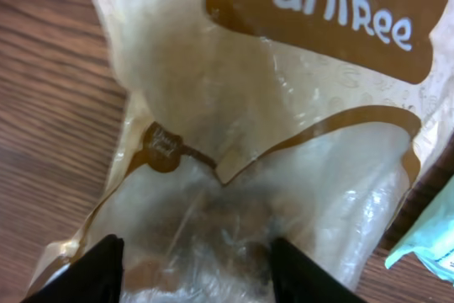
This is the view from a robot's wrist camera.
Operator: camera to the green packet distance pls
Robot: about 9.9 cm
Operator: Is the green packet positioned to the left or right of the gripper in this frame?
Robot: right
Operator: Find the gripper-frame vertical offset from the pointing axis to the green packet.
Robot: up by 0.1 cm
